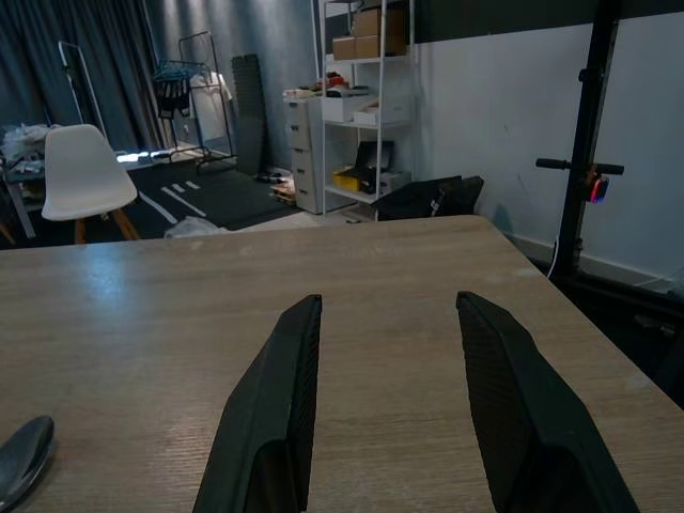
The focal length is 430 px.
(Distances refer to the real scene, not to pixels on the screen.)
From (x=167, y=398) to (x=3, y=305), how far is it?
11.52 inches

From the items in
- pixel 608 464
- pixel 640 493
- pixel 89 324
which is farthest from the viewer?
pixel 89 324

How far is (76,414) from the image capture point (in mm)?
326

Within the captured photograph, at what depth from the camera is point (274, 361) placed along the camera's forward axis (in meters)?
0.079

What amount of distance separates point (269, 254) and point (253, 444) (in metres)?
0.513

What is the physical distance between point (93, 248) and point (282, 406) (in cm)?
65.6

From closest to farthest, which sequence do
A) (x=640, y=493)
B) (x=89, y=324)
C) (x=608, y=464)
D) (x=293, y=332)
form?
(x=608, y=464) < (x=293, y=332) < (x=640, y=493) < (x=89, y=324)

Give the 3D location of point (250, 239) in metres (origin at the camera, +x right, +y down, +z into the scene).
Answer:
(-0.132, -0.013, 0.617)

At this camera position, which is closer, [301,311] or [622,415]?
[301,311]

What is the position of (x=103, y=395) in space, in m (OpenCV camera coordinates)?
(-0.191, 0.117, 0.343)

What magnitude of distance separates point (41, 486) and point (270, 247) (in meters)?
0.367

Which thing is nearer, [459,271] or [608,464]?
[608,464]

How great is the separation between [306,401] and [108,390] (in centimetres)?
34.1

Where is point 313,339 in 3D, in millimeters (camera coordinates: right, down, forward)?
(-6, 19, 92)

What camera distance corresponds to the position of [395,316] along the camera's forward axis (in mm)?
424

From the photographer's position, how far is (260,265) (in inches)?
21.32

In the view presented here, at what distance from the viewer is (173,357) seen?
0.383m

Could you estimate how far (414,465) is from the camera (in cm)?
27.1

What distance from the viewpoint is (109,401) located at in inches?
13.28

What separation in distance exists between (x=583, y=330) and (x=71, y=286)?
0.559 m

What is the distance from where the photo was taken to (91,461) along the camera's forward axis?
0.287 m

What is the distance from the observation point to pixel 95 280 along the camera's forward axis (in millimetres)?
530

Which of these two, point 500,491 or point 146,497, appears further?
point 146,497
